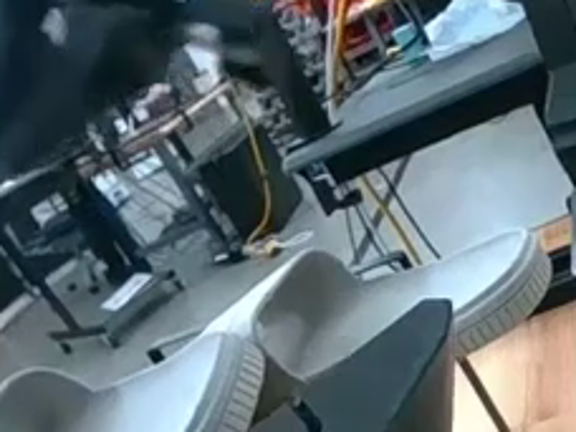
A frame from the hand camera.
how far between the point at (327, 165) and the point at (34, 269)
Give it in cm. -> approximately 392.2 centimeters
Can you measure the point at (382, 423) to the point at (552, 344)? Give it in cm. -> approximately 61.2 centimeters
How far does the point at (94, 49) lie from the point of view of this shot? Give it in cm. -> approximately 36.3 centimeters
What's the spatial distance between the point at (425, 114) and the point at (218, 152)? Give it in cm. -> approximately 326.2 centimeters
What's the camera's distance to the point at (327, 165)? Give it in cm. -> approximately 112.4 centimeters
